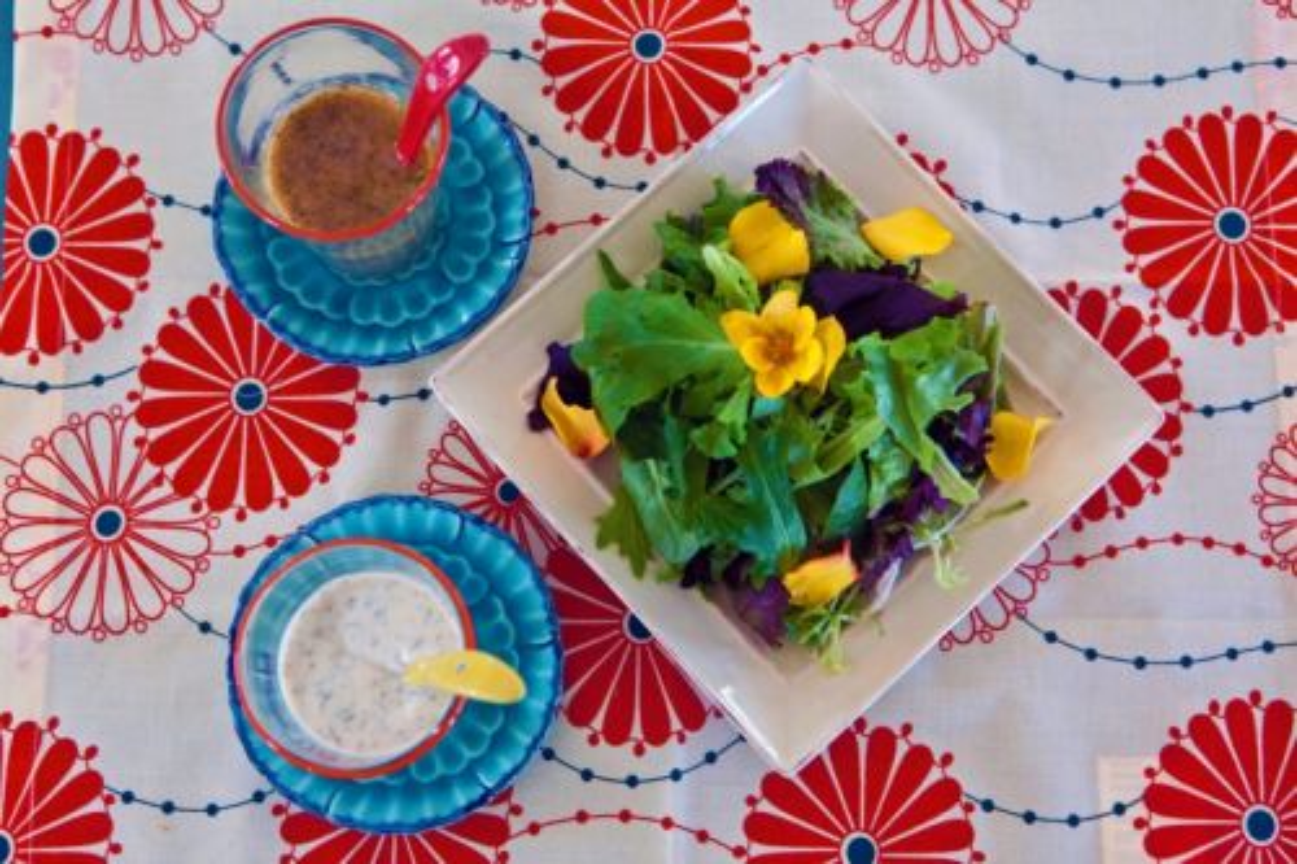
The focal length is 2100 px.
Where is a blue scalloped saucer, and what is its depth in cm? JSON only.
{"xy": [481, 725], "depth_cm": 81.8}
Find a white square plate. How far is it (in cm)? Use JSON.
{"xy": [916, 605], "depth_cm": 82.3}
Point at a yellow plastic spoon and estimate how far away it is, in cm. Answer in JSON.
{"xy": [468, 675], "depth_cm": 78.8}
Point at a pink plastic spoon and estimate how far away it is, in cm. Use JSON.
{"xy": [437, 89], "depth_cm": 80.0}
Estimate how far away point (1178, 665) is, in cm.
84.8
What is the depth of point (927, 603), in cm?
82.1
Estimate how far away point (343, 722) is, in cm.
80.7
